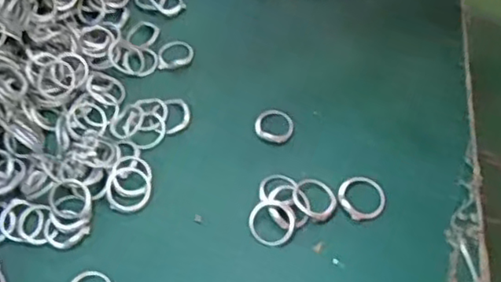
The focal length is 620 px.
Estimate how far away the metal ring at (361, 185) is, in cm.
31.0
